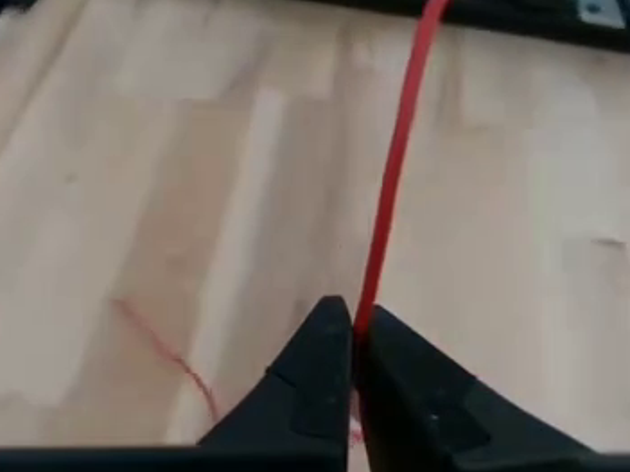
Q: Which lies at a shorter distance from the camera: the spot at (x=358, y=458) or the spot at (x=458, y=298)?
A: the spot at (x=358, y=458)
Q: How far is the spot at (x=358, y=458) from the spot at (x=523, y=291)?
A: 124 millimeters
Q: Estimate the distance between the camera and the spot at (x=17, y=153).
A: 317 millimeters
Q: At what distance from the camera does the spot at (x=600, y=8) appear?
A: 406 millimeters
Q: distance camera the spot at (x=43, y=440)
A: 239 millimeters
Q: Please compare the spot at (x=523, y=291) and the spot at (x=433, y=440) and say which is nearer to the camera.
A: the spot at (x=433, y=440)
